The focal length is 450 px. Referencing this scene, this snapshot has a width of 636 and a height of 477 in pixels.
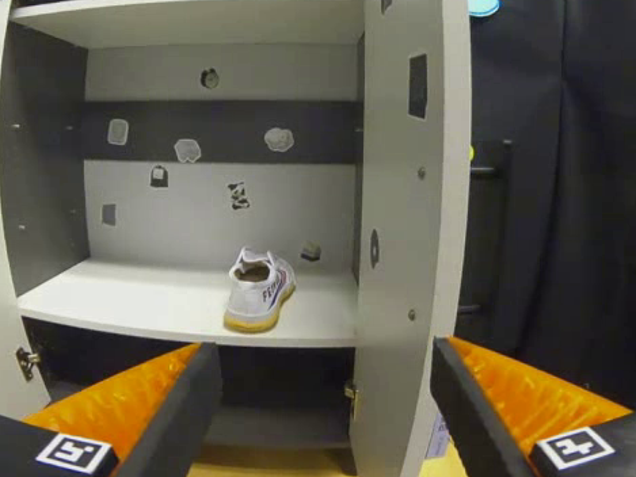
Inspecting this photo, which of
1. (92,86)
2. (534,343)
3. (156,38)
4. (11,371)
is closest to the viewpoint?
(11,371)

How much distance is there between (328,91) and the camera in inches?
28.13

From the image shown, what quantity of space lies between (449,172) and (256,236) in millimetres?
593

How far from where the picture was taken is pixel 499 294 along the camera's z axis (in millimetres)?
1171

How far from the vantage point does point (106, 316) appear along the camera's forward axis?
0.531m

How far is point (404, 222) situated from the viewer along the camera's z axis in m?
0.291

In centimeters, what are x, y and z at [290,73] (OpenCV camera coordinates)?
(-4.8, -32.2, 70.5)

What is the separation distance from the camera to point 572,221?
1.037 m

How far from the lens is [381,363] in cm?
36.5

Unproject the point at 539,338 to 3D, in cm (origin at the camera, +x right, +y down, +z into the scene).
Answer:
(64.7, 36.8, 116.5)

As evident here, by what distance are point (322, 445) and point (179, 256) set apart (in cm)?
45.0

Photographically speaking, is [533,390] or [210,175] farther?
[210,175]

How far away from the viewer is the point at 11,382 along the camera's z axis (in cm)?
46.6

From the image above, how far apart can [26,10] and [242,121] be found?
421mm

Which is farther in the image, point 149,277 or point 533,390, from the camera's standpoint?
point 149,277

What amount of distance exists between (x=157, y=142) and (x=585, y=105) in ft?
3.422

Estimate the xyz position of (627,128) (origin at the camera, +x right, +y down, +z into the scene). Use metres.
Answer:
(0.735, -0.254, 0.814)

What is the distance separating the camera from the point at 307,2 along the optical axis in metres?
0.437

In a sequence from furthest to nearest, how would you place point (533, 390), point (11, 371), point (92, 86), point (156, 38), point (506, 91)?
point (506, 91)
point (92, 86)
point (156, 38)
point (11, 371)
point (533, 390)

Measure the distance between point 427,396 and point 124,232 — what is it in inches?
26.78

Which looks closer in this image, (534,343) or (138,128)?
(138,128)

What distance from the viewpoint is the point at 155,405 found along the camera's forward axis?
0.364 feet

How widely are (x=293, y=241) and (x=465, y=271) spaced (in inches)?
22.63
